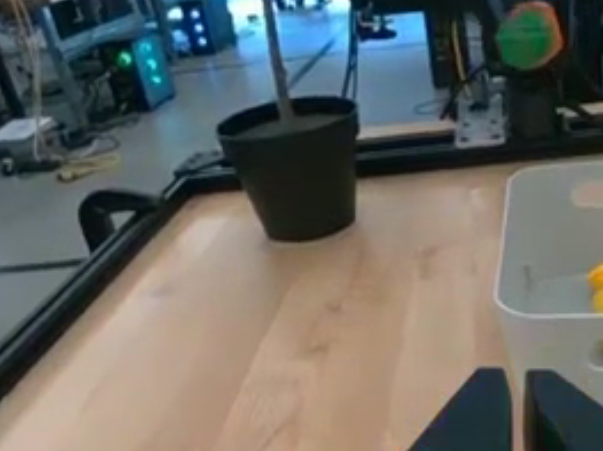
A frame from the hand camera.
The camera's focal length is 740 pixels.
camera depth of the spot at pixel (455, 124): 81.5 cm
the spot at pixel (322, 438) camera distance: 39.7 cm
direct distance the spot at pixel (262, 351)–the spot at pixel (455, 124): 42.2 cm
